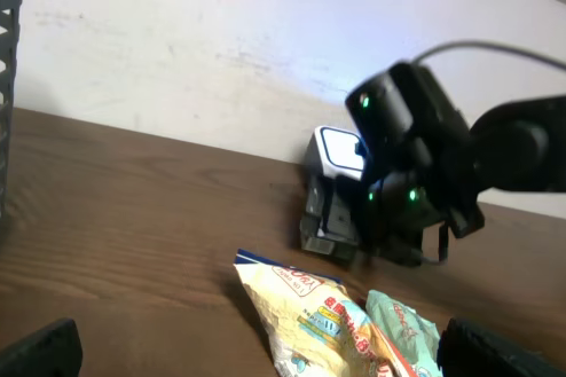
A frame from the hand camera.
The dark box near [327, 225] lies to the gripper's right.
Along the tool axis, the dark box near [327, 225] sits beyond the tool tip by 24.8 cm.
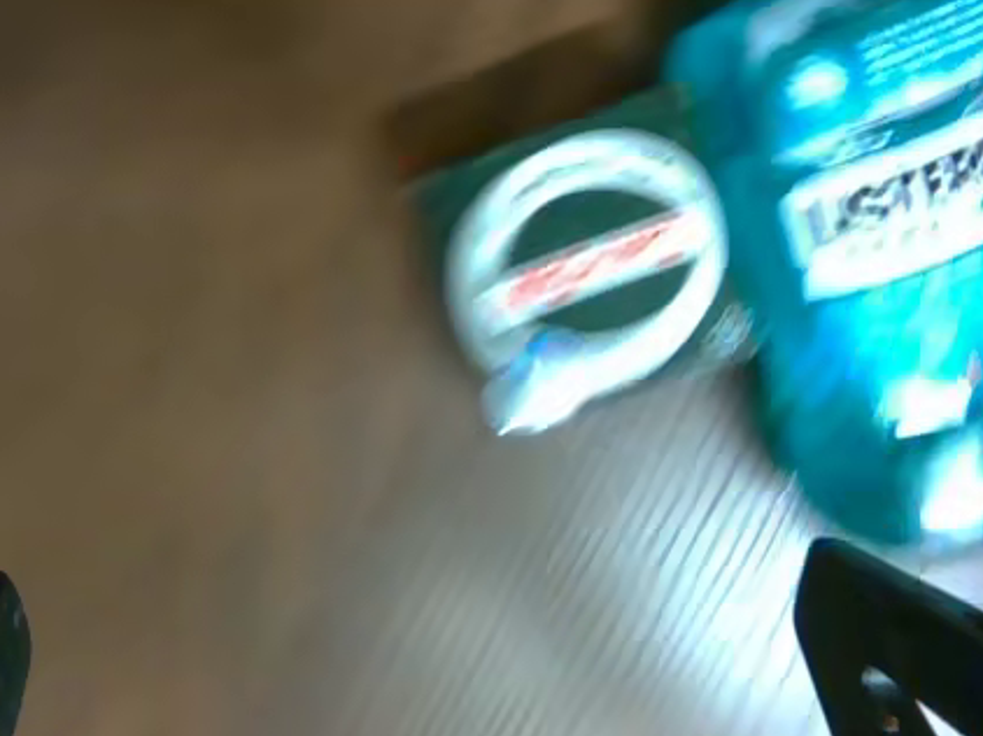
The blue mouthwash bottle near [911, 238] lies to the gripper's right.
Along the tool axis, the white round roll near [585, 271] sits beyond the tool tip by 10.4 cm.
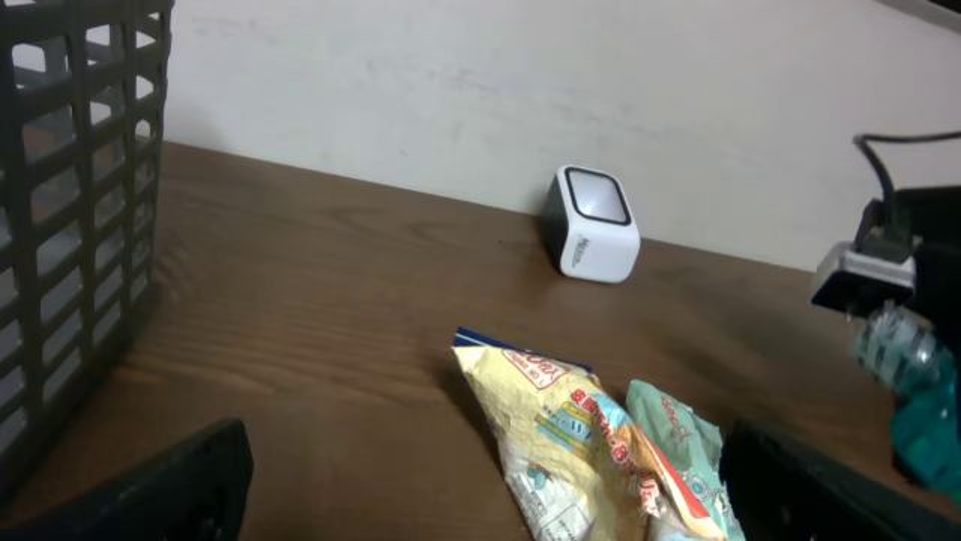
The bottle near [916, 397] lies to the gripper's right.
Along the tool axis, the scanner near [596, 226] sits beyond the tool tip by 40.0 cm.
